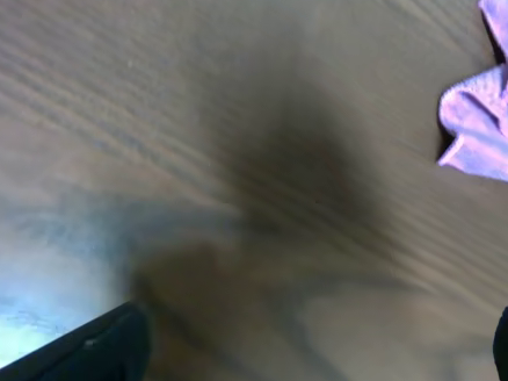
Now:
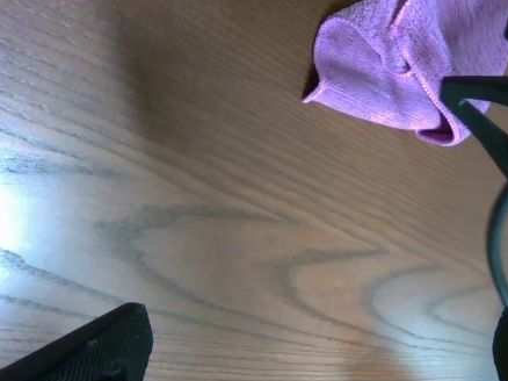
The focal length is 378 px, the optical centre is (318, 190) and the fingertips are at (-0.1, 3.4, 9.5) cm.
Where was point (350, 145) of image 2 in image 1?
[489, 211]
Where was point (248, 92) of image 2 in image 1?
[390, 157]
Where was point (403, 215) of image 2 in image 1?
out of view
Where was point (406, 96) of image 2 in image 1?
out of view
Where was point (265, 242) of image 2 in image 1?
[426, 321]
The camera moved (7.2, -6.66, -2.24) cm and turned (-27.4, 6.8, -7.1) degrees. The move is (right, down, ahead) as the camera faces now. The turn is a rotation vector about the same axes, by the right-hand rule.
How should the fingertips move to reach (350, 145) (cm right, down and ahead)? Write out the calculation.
In image 1: (489, 211)
Lens distortion: small
With the camera's turn undone = (489, 211) rotated by (27.4, -6.8, 7.1) degrees = (455, 44)
Shift in x = 455 - 350 = 105 px
Pixels from centre = 455 - 318 = 137 px
Depth = (focal length * move right - pixels from centre * move ahead) / shift = (378 * 7.2 - 137 * (-2.24)) / 105 = (2721.6 - (-306.88)) / 105 = 3028.48 / 105 = 28.8 cm
Right of the camera = (x - centre x) * depth / focal length = (350 - 318) * 28.8 / 378 = 2.4 cm
Down from the camera = (y - centre y) * depth / focal length = (145 - 190) * 28.8 / 378 = -3.4 cm
Offset = (right, down, depth) - fingertips = (2.4, -3.4, 28.8) - (-0.1, 3.4, 9.5) = (2.5, -6.8, 19.3) cm
Is that point where the fingertips would close? no
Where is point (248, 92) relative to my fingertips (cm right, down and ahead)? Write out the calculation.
In image 1: (390, 157)
Lens distortion: small
With the camera's turn undone = (390, 157) rotated by (27.4, -6.8, 7.1) degrees = (368, -38)
Shift in y = -38 - 92 = -130 px
Pixels from centre = -38 - 190 = -228 px
Depth = (focal length * move down - pixels from centre * move ahead) / shift = (378 * (-6.66) - (-228) * (-2.24)) / (-130) = (-2517.48 - 510.72) / (-130) = -3028.2 / (-130) = 23.3 cm
Right of the camera = (x - centre x) * depth / focal length = (248 - 318) * 23.3 / 378 = -4.3 cm
Down from the camera = (y - centre y) * depth / focal length = (92 - 190) * 23.3 / 378 = -6.0 cm
Offset = (right, down, depth) - fingertips = (-4.3, -6.0, 23.3) - (-0.1, 3.4, 9.5) = (-4.2, -9.4, 13.8) cm
Is that point where the fingertips would close? no
